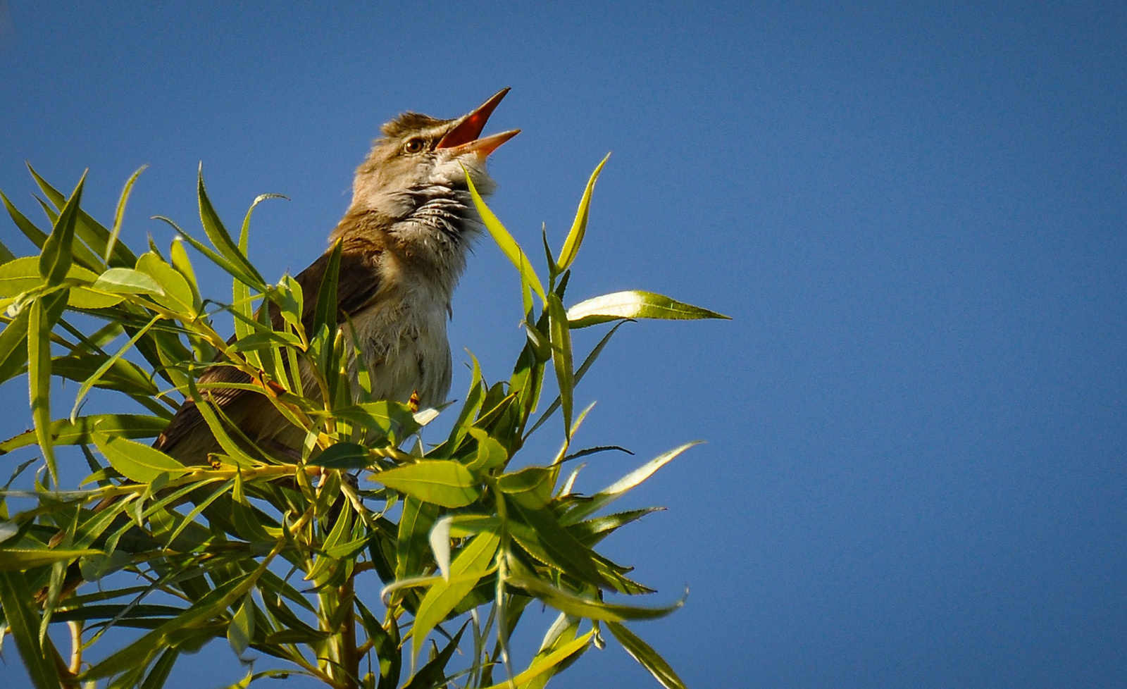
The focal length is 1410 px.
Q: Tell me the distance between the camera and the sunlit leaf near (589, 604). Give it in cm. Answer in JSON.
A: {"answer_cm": 38.5}
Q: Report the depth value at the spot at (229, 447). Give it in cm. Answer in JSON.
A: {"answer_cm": 44.9}
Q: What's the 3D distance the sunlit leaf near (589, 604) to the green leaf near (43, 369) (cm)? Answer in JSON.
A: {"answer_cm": 17.3}
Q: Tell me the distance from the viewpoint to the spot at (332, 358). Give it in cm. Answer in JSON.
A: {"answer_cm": 46.3}
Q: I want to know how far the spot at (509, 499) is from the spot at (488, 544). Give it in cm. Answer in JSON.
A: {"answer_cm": 1.4}
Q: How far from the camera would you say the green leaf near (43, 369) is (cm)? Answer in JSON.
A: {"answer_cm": 41.1}
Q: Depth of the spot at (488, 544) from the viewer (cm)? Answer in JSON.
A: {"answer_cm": 40.6}
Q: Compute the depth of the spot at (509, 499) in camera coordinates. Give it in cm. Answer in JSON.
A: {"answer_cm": 40.8}
